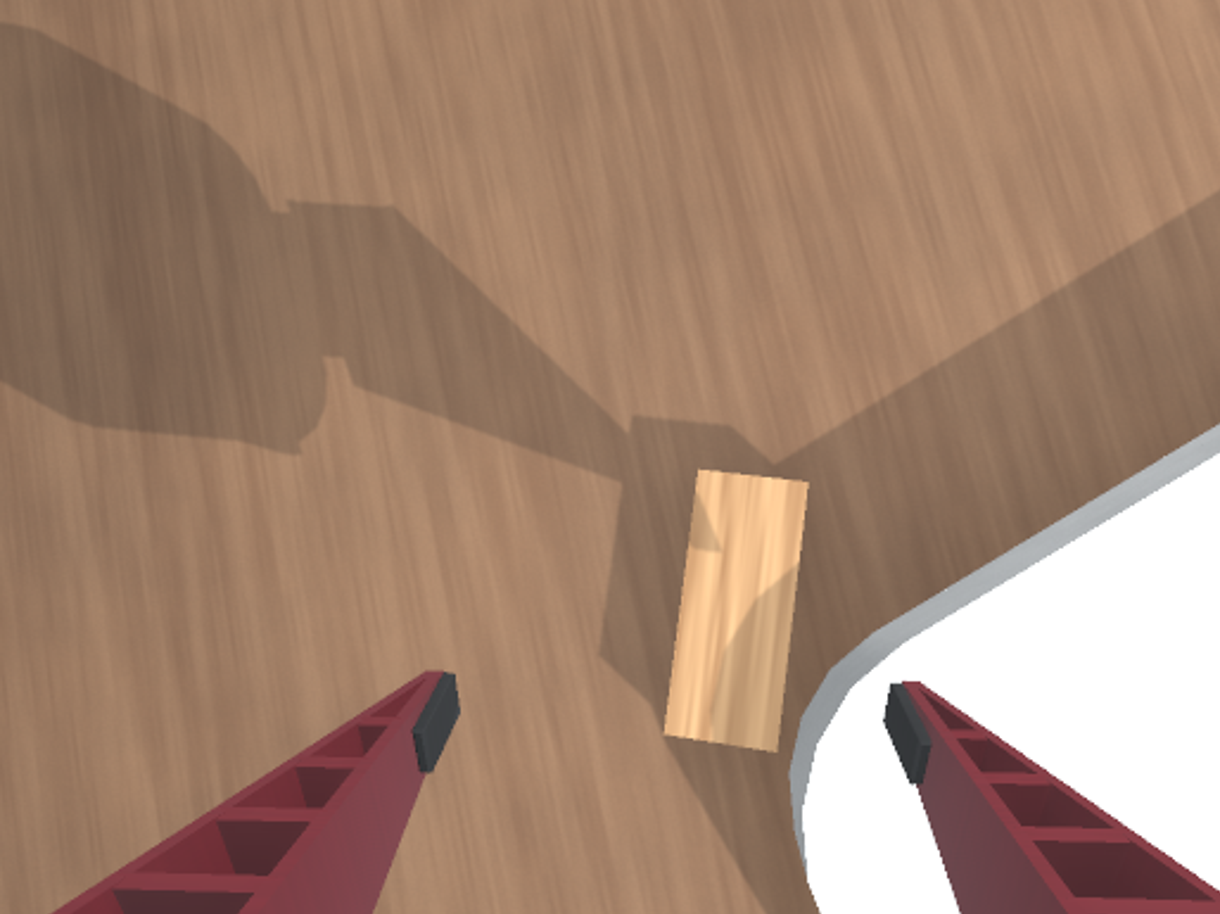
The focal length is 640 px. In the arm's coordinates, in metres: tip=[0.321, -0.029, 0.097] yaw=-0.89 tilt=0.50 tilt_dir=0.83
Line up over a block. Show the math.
Block: pixel (736, 611)
Going straight down, the gripper lands at: (682, 671)
Offset right in the picture ≈ 0.012 m
Offset up in the picture ≈ 0.013 m
Picture right, in the arm's axes = (cos(yaw), sin(yaw)) = (cos(-0.89), sin(-0.89)) = (0.629, -0.777)
Picture up, in the arm's axes = (-sin(yaw), cos(yaw)) = (0.777, 0.629)
Move = offset right × picture right + offset up × picture up = 0.012 × (0.629, -0.777) + 0.013 × (0.777, 0.629) = (0.018, -0.001) m
New position = tip + move = (0.321, -0.029) + (0.018, -0.001) = (0.339, -0.030) m
Length of the move = √(0.018² + (-0.001)²) = 0.018 m
Lined up before the move (within 0.02 m)? 0.018 < 0.02, so yes
